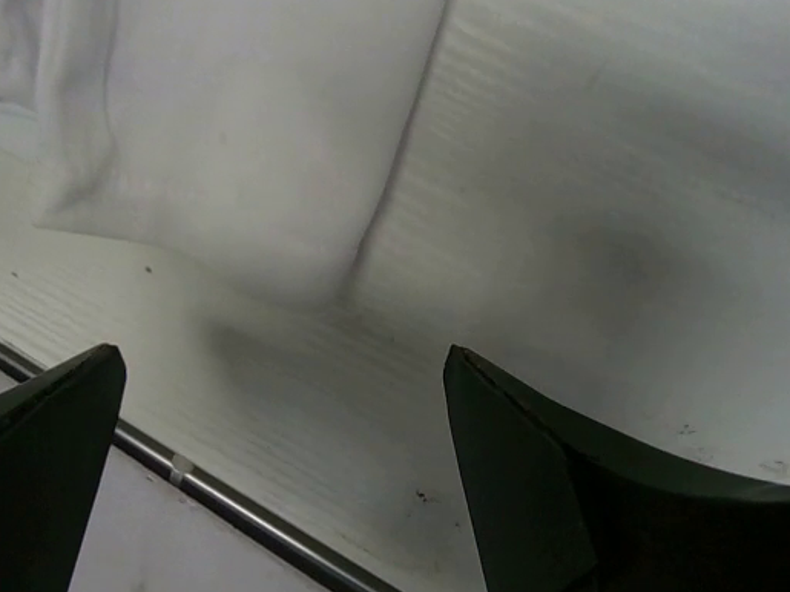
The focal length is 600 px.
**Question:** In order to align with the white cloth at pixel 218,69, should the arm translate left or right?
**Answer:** left

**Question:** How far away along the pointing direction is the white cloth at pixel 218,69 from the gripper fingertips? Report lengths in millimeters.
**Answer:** around 55 mm

